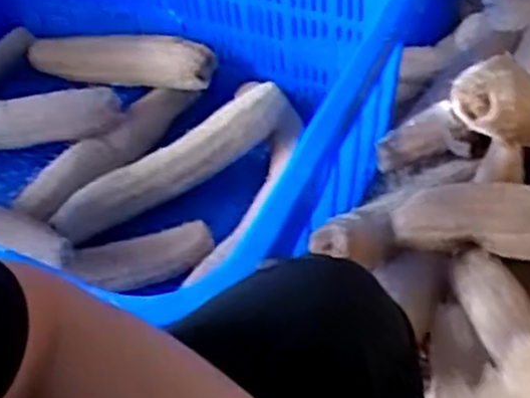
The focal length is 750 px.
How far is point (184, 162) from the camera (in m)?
0.965
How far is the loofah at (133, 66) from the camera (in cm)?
114.7
